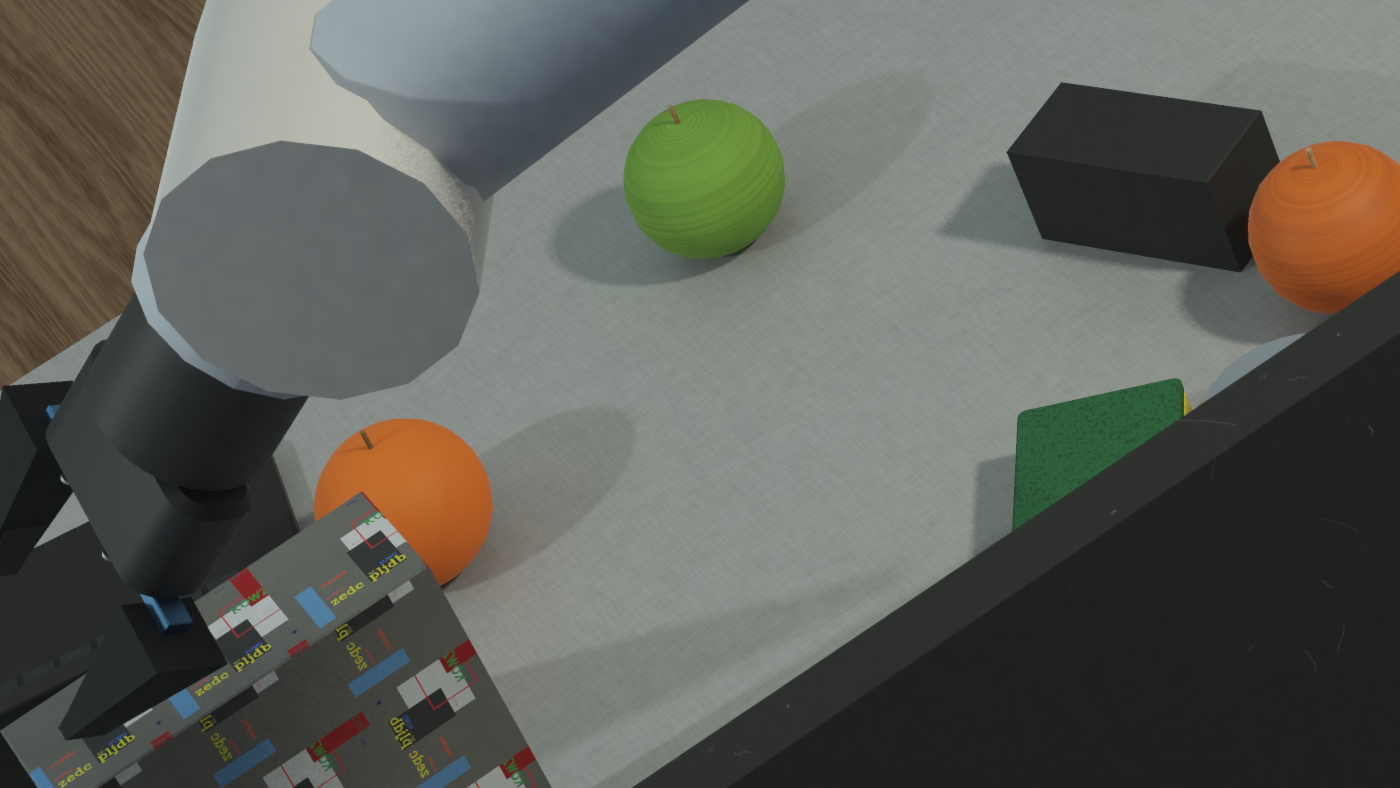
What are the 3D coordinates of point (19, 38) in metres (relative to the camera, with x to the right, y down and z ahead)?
(-0.576, -0.301, 3.815)

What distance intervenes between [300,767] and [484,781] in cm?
8.4

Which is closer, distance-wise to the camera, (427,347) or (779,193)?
(427,347)

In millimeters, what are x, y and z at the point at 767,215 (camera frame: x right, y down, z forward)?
(32, -84, 2132)

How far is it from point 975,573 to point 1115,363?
33.72 inches

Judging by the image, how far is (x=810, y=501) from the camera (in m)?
2.002

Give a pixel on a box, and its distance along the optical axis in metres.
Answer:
[1144,174], 1.999 metres

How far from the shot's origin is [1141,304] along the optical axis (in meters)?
2.020

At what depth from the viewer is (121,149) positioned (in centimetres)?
362.8

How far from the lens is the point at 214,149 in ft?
4.498

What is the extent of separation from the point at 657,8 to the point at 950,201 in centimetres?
79.5

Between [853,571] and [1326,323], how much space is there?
79.7 centimetres

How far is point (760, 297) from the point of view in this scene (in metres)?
2.124

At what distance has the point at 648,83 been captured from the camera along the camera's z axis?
7.509 ft

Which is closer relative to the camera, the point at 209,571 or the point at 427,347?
the point at 427,347

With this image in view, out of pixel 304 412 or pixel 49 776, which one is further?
pixel 304 412

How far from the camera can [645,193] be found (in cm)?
212.3

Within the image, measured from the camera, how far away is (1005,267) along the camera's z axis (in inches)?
81.67
